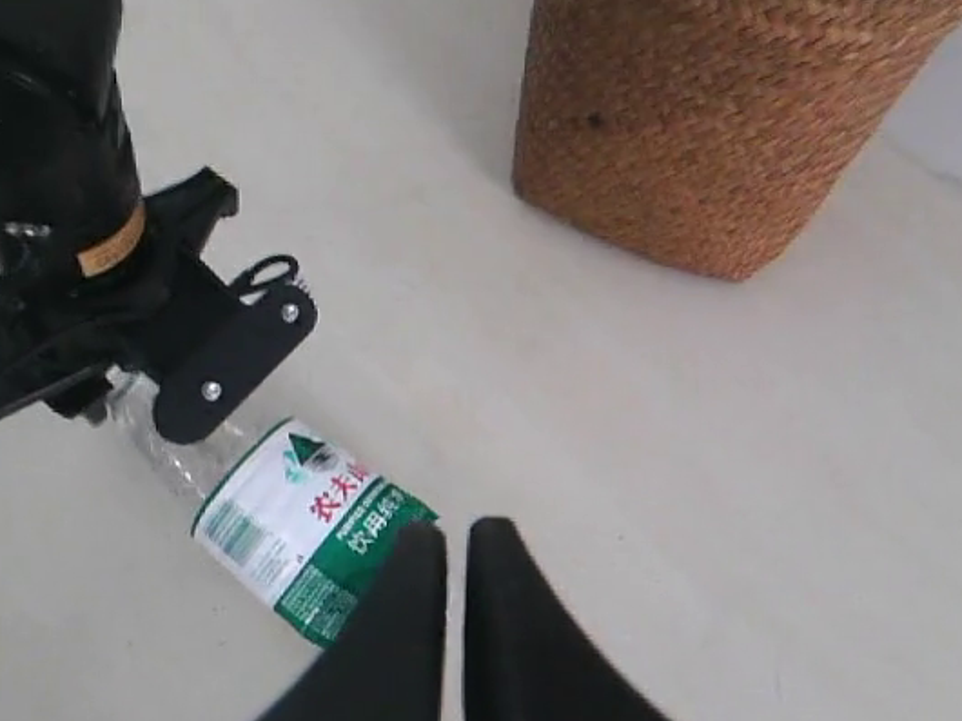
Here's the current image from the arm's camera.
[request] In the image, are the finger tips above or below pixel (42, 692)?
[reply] above
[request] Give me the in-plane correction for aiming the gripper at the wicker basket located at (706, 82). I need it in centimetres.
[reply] 11.3 right; 4.1 up
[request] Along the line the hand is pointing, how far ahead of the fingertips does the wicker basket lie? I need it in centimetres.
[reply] 31.8
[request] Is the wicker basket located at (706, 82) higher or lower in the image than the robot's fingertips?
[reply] higher
